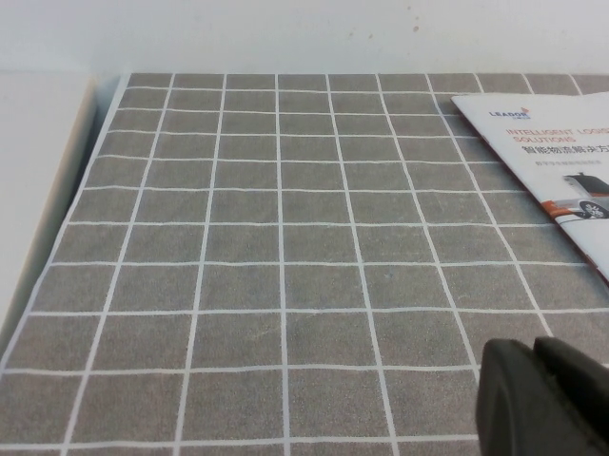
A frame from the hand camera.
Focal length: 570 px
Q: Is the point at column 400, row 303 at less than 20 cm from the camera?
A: No.
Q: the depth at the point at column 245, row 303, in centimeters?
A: 33.7
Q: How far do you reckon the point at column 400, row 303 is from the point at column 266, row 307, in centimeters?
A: 7.9
